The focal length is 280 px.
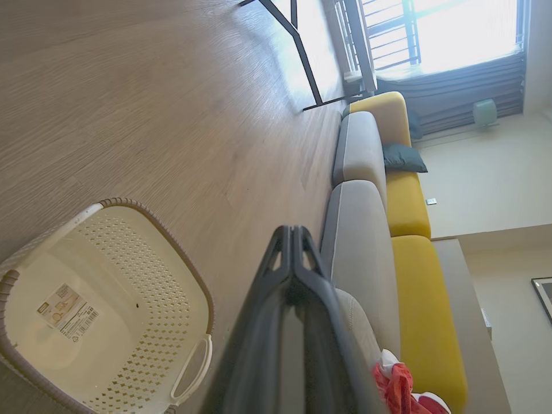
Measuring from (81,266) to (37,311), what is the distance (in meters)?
0.08

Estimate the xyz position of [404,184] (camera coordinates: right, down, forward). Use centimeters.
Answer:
(116.0, -20.6, 245.8)

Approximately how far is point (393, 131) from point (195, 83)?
8.025 feet

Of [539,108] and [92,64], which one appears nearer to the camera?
[92,64]

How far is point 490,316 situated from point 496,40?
9.679 ft

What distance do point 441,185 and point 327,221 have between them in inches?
69.30

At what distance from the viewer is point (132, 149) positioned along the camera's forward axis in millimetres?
619

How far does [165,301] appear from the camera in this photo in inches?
21.48

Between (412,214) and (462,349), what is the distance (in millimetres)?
980

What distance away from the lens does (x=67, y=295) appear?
456mm

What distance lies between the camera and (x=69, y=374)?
43.4 cm

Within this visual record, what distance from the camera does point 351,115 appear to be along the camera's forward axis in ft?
8.73

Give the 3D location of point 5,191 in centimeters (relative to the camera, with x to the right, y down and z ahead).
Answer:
(-38.6, -2.2, 41.9)

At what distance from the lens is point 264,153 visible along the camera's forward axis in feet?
3.79

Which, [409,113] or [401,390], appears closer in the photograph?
[401,390]

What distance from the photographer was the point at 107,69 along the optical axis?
0.59 metres

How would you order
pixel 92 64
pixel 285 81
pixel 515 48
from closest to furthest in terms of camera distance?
1. pixel 92 64
2. pixel 285 81
3. pixel 515 48

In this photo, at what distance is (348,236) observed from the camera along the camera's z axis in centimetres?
147.8

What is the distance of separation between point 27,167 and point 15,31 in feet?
0.74

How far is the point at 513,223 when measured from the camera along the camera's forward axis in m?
2.09

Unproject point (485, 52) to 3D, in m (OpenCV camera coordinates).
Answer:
(2.335, -1.735, 2.853)

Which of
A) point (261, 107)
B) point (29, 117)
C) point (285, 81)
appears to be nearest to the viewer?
point (29, 117)

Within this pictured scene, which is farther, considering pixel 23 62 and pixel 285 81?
pixel 285 81
